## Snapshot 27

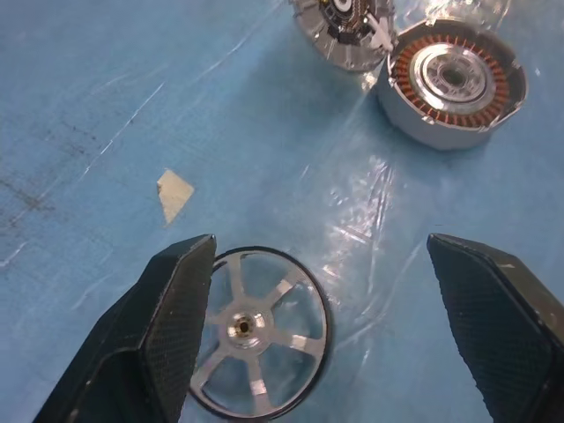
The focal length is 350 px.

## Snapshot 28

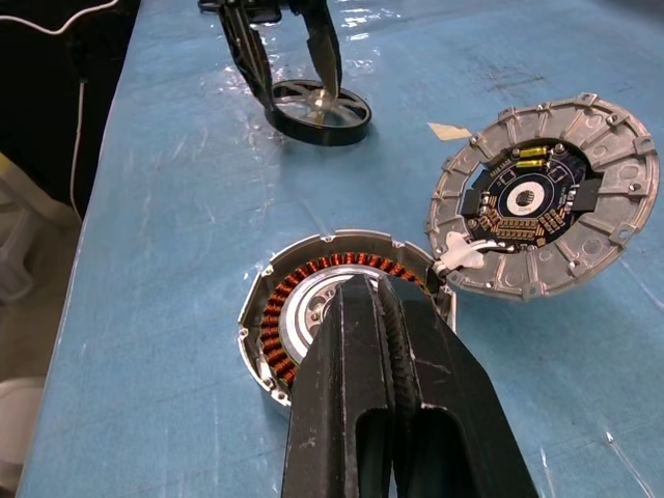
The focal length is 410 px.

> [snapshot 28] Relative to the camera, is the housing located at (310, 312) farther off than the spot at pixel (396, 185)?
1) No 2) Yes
1
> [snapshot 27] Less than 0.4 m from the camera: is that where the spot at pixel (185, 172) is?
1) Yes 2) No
1
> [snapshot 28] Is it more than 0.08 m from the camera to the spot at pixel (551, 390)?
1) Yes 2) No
1
